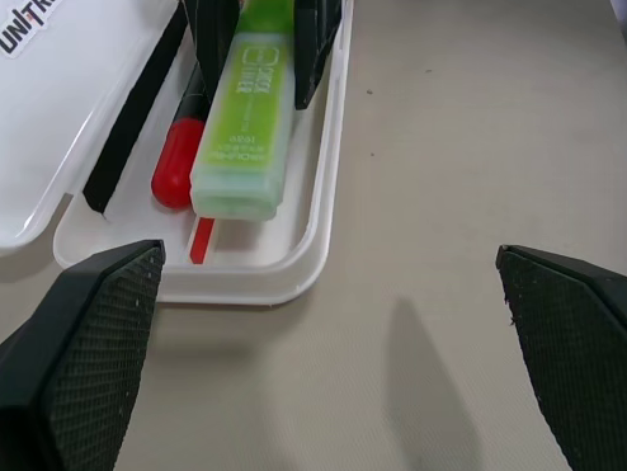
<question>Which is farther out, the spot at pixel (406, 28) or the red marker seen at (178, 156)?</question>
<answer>the spot at pixel (406, 28)</answer>
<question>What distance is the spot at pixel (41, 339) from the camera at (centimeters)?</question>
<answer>6.2 cm</answer>
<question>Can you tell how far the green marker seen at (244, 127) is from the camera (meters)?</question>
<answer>0.148 m</answer>
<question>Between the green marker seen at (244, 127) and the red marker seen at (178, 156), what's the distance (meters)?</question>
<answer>0.033 m</answer>
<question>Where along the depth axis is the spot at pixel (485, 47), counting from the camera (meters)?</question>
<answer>0.204 m</answer>
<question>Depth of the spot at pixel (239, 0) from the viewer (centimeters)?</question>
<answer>21.1 cm</answer>
